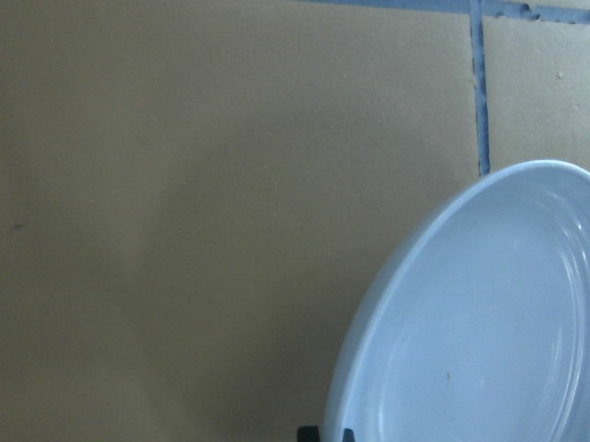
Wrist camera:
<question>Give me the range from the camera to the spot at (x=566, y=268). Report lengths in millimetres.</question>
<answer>219 mm</answer>
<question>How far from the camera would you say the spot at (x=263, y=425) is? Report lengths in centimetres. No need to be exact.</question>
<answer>19 cm</answer>
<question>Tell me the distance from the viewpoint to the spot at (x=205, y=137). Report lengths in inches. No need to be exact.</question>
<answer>7 in</answer>
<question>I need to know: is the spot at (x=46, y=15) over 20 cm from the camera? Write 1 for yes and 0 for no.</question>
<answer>0</answer>
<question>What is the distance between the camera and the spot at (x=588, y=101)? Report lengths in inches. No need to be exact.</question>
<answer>11 in</answer>
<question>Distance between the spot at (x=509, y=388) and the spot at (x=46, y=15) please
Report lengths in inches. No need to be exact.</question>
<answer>10 in</answer>
